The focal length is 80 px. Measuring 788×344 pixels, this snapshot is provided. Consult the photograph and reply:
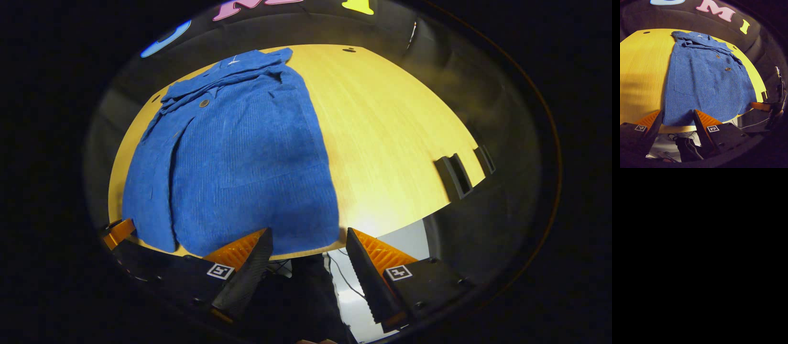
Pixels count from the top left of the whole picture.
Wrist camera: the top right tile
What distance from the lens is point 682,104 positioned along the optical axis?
0.141 meters

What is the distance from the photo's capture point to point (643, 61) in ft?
0.524

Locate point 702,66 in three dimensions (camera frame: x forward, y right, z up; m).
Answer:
(0.225, -0.003, 0.060)

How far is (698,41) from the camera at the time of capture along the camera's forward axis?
294 millimetres

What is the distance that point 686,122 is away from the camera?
126 mm

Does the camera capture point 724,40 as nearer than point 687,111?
No

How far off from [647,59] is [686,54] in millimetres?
134

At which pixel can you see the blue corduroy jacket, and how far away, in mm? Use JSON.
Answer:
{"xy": [706, 79], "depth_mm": 203}

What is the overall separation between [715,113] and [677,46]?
0.928 ft

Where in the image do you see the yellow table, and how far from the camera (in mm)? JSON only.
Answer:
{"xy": [629, 77], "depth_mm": 117}

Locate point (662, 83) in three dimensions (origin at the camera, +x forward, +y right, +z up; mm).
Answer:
(151, -95, 2)

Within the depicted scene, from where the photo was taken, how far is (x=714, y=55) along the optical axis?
304 millimetres

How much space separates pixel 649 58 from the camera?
0.570 feet

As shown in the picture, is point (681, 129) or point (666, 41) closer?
point (681, 129)

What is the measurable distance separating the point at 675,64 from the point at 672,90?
3.60 inches

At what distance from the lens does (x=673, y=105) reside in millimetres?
130

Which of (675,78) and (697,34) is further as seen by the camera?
(697,34)

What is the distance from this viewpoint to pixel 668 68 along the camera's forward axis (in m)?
0.176

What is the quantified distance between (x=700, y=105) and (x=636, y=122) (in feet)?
0.420
